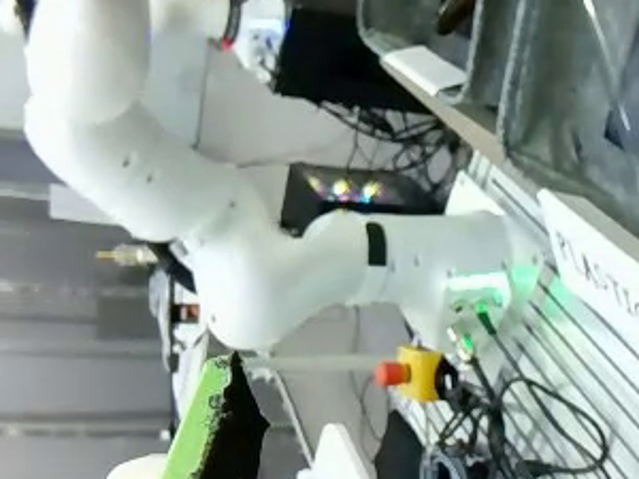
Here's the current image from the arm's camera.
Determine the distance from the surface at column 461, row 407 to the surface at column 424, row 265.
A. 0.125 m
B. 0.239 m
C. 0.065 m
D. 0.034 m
B. 0.239 m
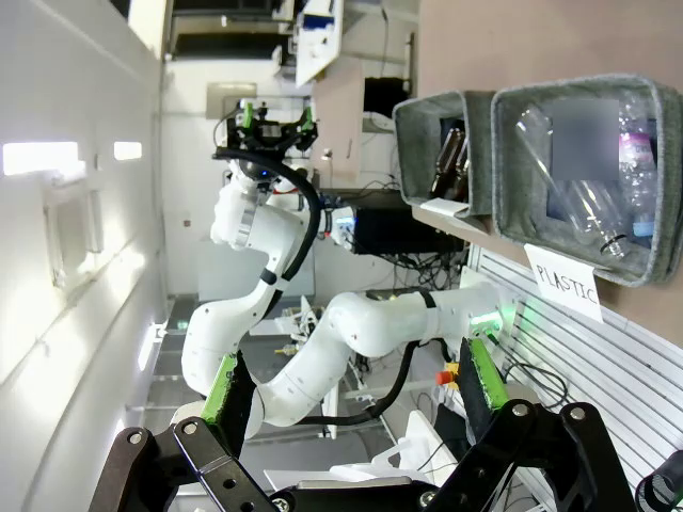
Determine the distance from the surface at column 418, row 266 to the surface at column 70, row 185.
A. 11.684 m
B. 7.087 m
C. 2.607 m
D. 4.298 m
C. 2.607 m
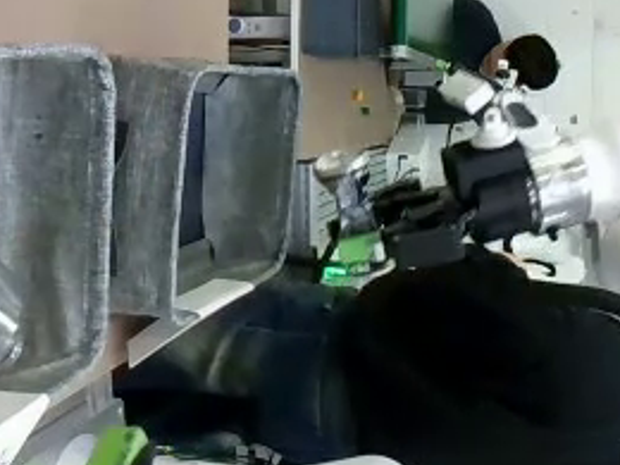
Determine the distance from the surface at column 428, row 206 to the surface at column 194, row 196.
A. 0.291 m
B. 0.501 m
A. 0.291 m
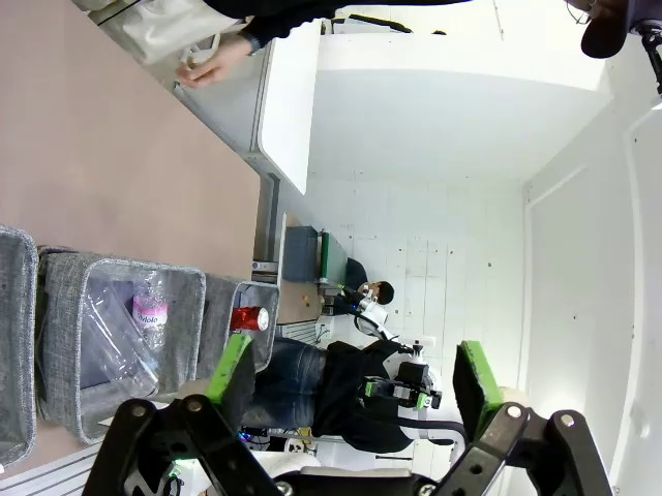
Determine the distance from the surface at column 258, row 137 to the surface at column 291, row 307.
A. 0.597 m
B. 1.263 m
B. 1.263 m
